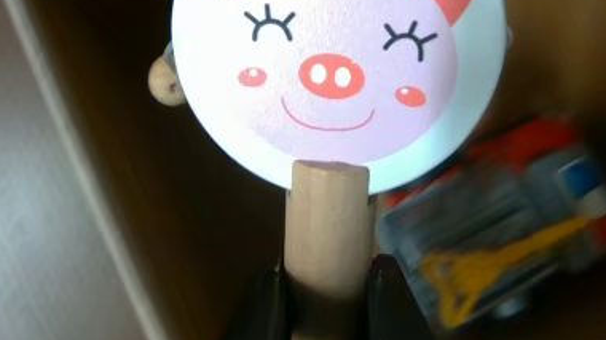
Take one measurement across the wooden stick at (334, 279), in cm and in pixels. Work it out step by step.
Real span ~ 1.2 cm
Endpoints: (291, 278), (364, 281)
Apparent span = sqrt((364 - 291)**2 + (281 - 278)**2) = 73 px
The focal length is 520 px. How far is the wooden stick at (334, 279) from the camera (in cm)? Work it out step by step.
Distance = focal length * real span / apparent span = 520 * 1.2 / 73 = 8.5 cm
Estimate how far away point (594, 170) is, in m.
0.183
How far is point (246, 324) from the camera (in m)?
0.071
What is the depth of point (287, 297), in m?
0.085
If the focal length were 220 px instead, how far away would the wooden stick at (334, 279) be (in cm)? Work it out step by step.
Distance = focal length * real span / apparent span = 220 * 1.2 / 73 = 3.6 cm
